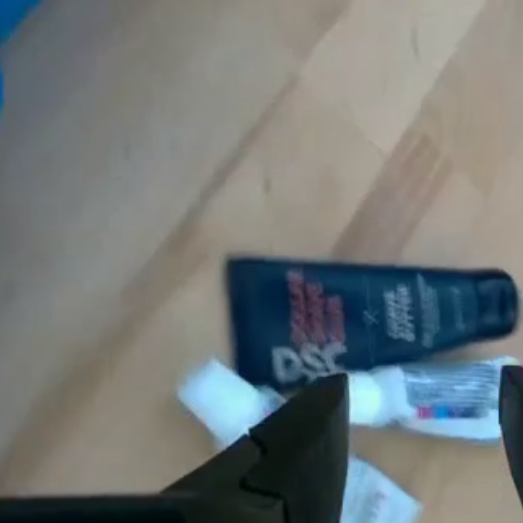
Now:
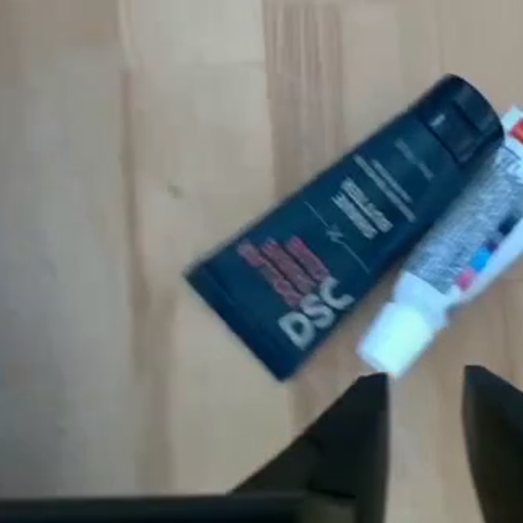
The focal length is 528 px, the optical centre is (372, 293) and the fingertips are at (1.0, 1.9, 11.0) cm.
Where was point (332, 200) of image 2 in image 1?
[383, 290]
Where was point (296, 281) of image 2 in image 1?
[312, 327]
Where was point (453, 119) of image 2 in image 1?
[495, 299]
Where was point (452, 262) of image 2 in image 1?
[425, 394]
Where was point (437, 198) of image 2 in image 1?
[449, 341]
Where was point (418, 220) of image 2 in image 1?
[429, 347]
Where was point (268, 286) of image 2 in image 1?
[287, 315]
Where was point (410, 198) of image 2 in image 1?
[436, 330]
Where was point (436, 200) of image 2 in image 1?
[448, 341]
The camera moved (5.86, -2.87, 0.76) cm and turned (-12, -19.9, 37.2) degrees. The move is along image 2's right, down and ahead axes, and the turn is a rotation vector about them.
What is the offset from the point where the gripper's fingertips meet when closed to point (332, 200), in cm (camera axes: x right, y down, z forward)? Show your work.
In image 1: (383, 290)
Lens distortion: small
Without the rotation = (383, 290) rotated by (12, 19.9, -37.2) degrees = (523, 112)
Disparity in x = 523 - 332 = 191 px
Pixels from centre = 523 - 372 = 151 px
Depth = (focal length * move right - pixels from centre * move ahead) / disparity = (528 * 5.86 - 151 * 0.76) / 191 = (3094.08 - 114.76) / 191 = 2979.32 / 191 = 15.6 cm
Right of the camera = (x - centre x) * depth / focal length = (332 - 372) * 15.6 / 528 = -1.2 cm
Down from the camera = (y - centre y) * depth / focal length = (200 - 293) * 15.6 / 528 = -2.7 cm
Offset = (right, down, depth) - fingertips = (-1.2, -2.7, 15.6) - (1.0, 1.9, 11.0) = (-2.2, -4.6, 4.6) cm
Would the fingertips close on that exact spot? no
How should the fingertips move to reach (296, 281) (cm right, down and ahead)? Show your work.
In image 1: (312, 327)
Lens distortion: small
Without the rotation = (312, 327) rotated by (12, 19.9, -37.2) degrees = (484, 193)
Disparity in x = 484 - 296 = 188 px
Pixels from centre = 484 - 372 = 112 px
Depth = (focal length * move right - pixels from centre * move ahead) / disparity = (528 * 5.86 - 112 * 0.76) / 188 = (3094.08 - 85.12) / 188 = 3008.96 / 188 = 16.0 cm
Right of the camera = (x - centre x) * depth / focal length = (296 - 372) * 16.0 / 528 = -2.3 cm
Down from the camera = (y - centre y) * depth / focal length = (281 - 293) * 16.0 / 528 = -0.4 cm
Offset = (right, down, depth) - fingertips = (-2.3, -0.4, 16.0) - (1.0, 1.9, 11.0) = (-3.3, -2.3, 5.0) cm
Would the fingertips close on that exact spot? no
